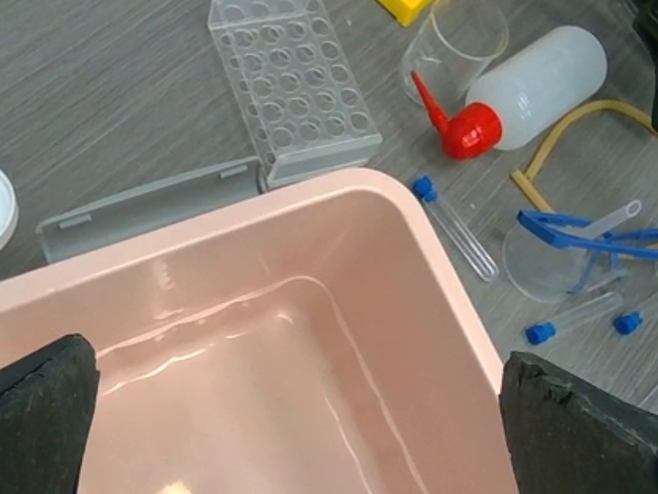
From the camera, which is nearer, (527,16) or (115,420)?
(115,420)

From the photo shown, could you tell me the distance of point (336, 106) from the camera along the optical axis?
1.514 ft

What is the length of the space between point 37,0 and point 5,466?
434 millimetres

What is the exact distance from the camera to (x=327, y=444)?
40.5cm

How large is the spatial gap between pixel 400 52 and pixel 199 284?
0.291 m

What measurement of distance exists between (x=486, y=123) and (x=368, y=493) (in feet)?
0.850

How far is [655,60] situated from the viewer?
0.543m

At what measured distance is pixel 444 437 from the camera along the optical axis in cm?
34.1

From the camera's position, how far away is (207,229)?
11.06 inches

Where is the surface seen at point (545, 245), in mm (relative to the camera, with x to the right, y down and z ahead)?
(156, -1, 499)

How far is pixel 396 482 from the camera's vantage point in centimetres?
39.3

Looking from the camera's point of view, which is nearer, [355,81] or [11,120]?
[11,120]

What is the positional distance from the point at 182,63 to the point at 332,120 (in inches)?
4.45

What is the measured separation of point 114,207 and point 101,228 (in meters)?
0.010

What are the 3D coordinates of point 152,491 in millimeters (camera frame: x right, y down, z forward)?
(-98, 136, 369)

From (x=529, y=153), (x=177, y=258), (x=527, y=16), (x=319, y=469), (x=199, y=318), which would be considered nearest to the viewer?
(x=177, y=258)

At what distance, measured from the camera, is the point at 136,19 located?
1.561ft

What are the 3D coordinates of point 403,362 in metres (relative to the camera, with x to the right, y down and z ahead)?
(0.038, 0.060, 0.352)

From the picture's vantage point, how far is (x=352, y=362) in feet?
1.307

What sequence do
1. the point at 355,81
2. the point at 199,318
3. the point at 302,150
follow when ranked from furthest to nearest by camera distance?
the point at 355,81 → the point at 302,150 → the point at 199,318

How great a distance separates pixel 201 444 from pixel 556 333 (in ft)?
0.853

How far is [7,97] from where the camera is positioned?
0.429m

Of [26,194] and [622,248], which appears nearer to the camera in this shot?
[26,194]
